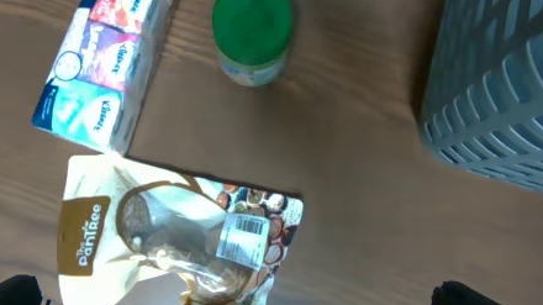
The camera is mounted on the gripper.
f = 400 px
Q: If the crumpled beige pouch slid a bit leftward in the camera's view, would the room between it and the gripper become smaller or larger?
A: Larger.
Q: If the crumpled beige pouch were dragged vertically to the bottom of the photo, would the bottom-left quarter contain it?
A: Yes.
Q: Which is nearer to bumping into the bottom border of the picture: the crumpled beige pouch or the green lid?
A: The crumpled beige pouch.
